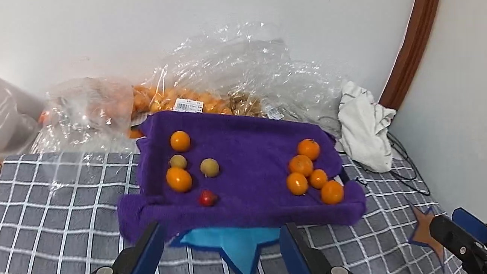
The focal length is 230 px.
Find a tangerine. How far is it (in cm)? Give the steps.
Position in the image: (301, 165)
Endpoints: (289, 161), (313, 168)
Apparent span = sqrt((313 - 289)**2 + (168 - 161)**2) = 25 px
Actual span ~ 4.1 cm
Depth = focal length * actual span / apparent span = 230 * 4.1 / 25 = 37.7 cm
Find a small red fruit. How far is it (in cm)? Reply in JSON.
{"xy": [207, 199], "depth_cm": 30.4}
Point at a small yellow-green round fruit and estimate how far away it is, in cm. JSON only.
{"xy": [210, 168], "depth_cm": 34.5}
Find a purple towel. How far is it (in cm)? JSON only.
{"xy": [254, 149], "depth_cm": 41.7}
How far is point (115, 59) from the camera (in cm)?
44.4
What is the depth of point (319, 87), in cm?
50.1
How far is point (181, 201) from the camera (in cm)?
31.4
